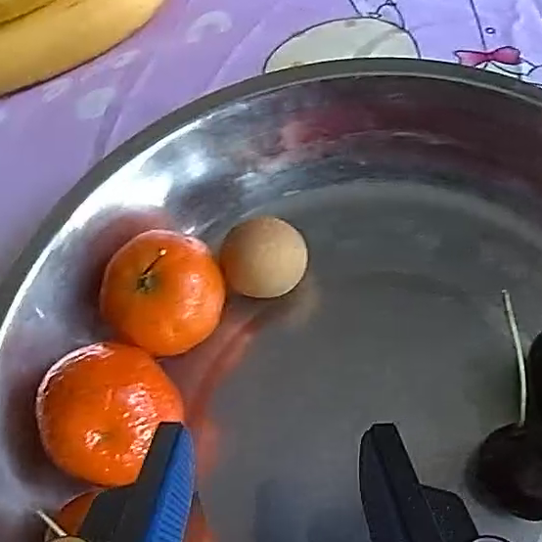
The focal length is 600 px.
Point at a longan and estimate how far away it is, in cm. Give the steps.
Location: (265, 257)
Edge pixels: (222, 272), (307, 244)
Size in the image = √((307 - 222)² + (272 - 244)²) = 89 px
Physical size ≈ 2.7 cm
Distance from the camera = focal length × physical size / size in the image = 600 × 2.7 / 89 = 18.2 cm
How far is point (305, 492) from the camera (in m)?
0.164
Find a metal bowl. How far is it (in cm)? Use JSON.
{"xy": [407, 218], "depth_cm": 19.3}
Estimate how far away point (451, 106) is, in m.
0.179
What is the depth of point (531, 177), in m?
0.178
